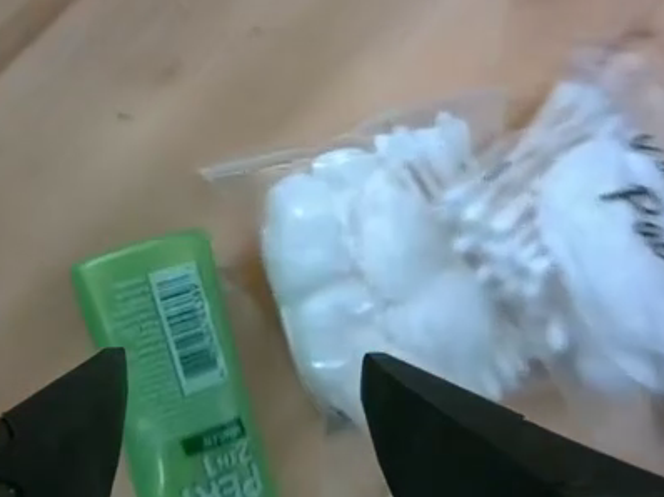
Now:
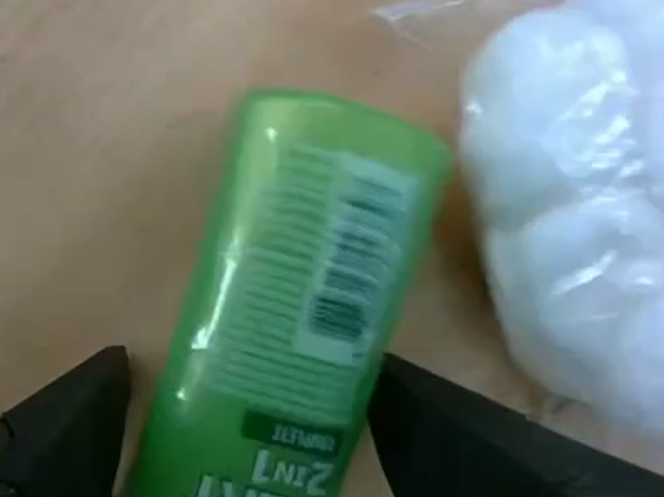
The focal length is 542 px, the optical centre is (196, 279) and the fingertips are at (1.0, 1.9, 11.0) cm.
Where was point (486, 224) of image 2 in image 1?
[280, 302]
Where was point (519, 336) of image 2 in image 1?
[303, 374]
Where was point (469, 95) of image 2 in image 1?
[262, 224]
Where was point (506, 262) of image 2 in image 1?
[292, 327]
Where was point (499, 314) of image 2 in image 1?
[293, 359]
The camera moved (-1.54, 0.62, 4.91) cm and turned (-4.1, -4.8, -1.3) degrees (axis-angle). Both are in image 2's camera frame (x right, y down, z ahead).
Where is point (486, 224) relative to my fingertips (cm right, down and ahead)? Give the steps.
In image 1: (280, 302)
Lens distortion: small
Corrected for the turn = (280, 302) rotated by (4.1, 4.8, 1.3) degrees = (327, 266)
Parallax in x = 327 − 486 = -159 px
Pixels from centre = 327 − 196 = 131 px
Depth = (focal length × move right − pixels from centre × move ahead) ÷ parallax = (542 × (-1.54) − 131 × 4.91) ÷ (-159) = (-834.68 − 643.21) ÷ (-159) = -1477.89 ÷ (-159) = 9.3 cm
Right of the camera = (x − centre x) × depth ÷ focal length = (486 − 196) × 9.3 ÷ 542 = 5.0 cm
Down from the camera = (y − centre y) × depth ÷ focal length = (224 − 279) × 9.3 ÷ 542 = -0.9 cm
Offset = (right, down, depth) − fingertips = (5.0, -0.9, 9.3) − (1.0, 1.9, 11.0) = (4.0, -2.8, -1.7) cm
Between the fingers? no
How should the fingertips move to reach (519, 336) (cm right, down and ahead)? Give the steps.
In image 1: (303, 374)
Lens distortion: small
Corrected for the turn = (303, 374) rotated by (4.1, 4.8, 1.3) degrees = (348, 339)
Parallax in x = 348 − 519 = -171 px
Pixels from centre = 348 − 196 = 152 px
Depth = (focal length × move right − pixels from centre × move ahead) ÷ parallax = (542 × (-1.54) − 152 × 4.91) ÷ (-171) = (-834.68 − 746.32) ÷ (-171) = -1581 ÷ (-171) = 9.2 cm
Right of the camera = (x − centre x) × depth ÷ focal length = (519 − 196) × 9.2 ÷ 542 = 5.5 cm
Down from the camera = (y − centre y) × depth ÷ focal length = (336 − 279) × 9.2 ÷ 542 = 1.0 cm
Offset = (right, down, depth) − fingertips = (5.5, 1.0, 9.2) − (1.0, 1.9, 11.0) = (4.5, -0.9, -1.8) cm
Between the fingers? maybe
